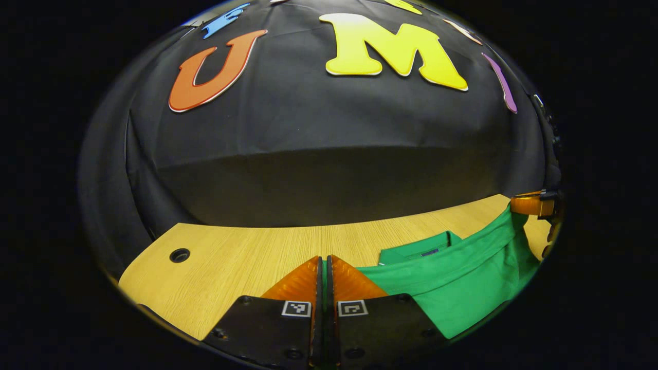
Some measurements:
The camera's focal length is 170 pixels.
Relative to the camera, the spot at pixel (318, 183) sits at a depth of 0.286 meters.
The depth of the collar at (417, 250) exceeds that of the spot at pixel (417, 266) by 0.035 meters.
The wooden table at (247, 257) has a depth from the camera of 0.223 meters.
The spot at pixel (434, 189) sits 0.296 meters from the camera.
The distance from the camera to the spot at pixel (203, 228) comes out to 0.300 meters.
The picture puts the spot at pixel (209, 126) at a depth of 0.245 meters.
